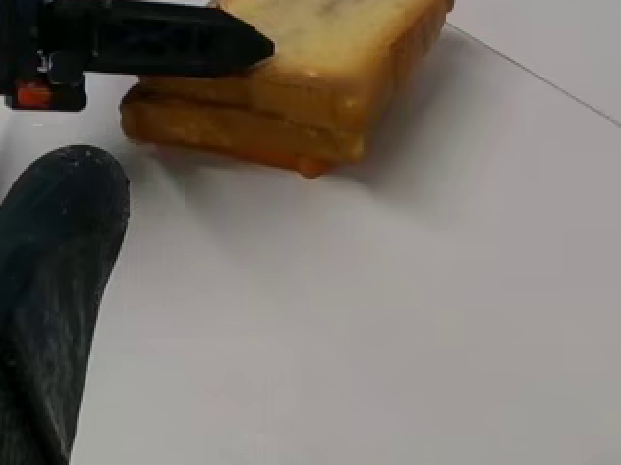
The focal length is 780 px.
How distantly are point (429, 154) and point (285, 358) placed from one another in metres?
0.12

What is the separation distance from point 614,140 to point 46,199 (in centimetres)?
29.1

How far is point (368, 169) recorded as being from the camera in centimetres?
33.6

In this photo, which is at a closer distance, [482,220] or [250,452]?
[250,452]

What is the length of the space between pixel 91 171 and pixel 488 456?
0.17 meters

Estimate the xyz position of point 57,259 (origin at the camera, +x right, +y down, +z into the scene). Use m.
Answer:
(-0.026, 0.003, 0.079)

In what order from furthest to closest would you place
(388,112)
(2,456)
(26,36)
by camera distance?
(388,112), (26,36), (2,456)

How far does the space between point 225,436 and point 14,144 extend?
0.722 ft

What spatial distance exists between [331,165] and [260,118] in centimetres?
3.7

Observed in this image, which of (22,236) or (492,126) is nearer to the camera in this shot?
(22,236)

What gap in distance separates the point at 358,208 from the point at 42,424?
9.78 inches

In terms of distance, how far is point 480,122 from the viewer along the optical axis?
0.35 metres

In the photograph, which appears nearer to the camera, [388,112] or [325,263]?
[325,263]

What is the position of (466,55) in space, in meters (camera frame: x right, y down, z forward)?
(0.081, -0.092, 0.397)

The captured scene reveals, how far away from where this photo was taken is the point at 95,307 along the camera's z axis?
0.09m

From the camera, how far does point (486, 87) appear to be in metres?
0.37

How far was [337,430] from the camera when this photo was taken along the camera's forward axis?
0.24 m

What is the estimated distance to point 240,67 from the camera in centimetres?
32.0

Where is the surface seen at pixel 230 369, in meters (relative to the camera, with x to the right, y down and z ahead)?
(-0.026, 0.045, 0.264)

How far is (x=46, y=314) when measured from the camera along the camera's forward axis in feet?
0.25

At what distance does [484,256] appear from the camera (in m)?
0.29

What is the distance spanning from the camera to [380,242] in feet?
0.98

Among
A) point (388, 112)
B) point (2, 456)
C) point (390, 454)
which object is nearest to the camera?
point (2, 456)
